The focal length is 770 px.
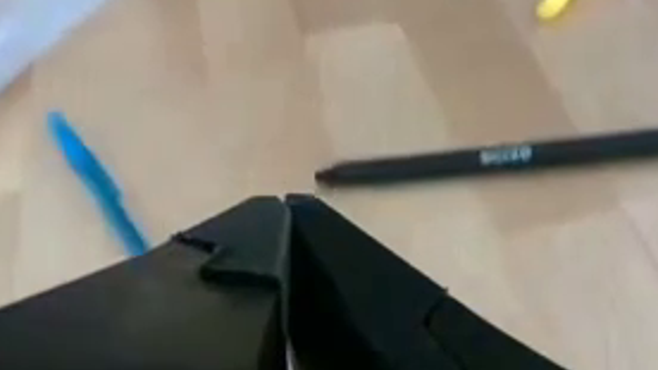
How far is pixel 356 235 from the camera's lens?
0.093 m

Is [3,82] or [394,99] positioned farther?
[3,82]

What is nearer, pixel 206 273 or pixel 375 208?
pixel 206 273

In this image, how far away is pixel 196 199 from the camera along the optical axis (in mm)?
325

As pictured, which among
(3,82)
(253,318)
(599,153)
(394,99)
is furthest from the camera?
(3,82)

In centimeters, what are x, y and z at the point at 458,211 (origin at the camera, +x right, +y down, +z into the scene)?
(4.8, 0.9, 31.0)

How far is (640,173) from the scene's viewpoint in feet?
1.025

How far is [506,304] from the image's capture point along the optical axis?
286mm

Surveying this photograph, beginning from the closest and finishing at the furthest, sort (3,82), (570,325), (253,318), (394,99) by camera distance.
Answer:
(253,318) < (570,325) < (394,99) < (3,82)

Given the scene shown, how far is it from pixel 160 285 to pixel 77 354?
0.020 m

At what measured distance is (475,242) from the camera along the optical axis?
30.1 centimetres

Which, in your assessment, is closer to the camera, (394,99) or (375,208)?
(375,208)

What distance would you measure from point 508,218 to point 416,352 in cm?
24.6

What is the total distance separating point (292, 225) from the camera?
0.096 metres

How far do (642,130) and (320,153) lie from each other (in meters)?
0.122

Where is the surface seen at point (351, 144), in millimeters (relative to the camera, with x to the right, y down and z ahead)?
(8, -18, 334)

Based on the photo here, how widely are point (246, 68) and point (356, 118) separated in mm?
63

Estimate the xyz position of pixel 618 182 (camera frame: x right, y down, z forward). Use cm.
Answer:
(10.5, -0.2, 31.1)

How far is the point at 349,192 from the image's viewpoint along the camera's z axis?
1.051 ft

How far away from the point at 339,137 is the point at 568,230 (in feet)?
0.313

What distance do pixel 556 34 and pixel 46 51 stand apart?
253mm

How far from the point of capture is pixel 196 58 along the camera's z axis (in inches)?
14.89

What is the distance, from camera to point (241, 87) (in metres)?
0.361
